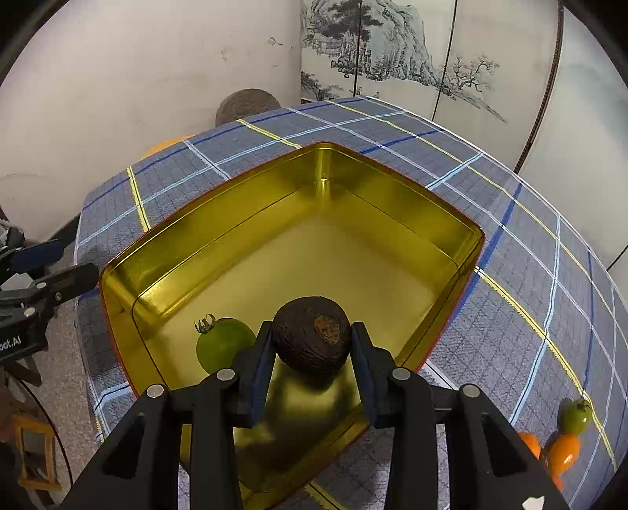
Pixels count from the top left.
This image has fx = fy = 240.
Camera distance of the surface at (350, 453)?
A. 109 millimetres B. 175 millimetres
A
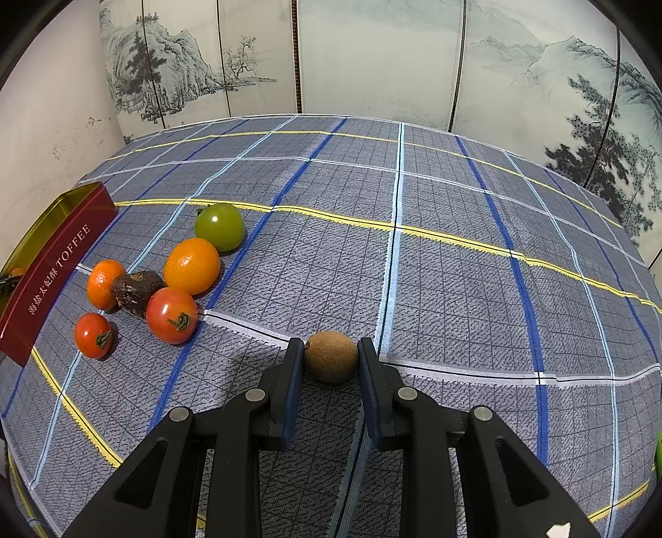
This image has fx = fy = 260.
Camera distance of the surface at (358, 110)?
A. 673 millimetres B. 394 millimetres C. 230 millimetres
A
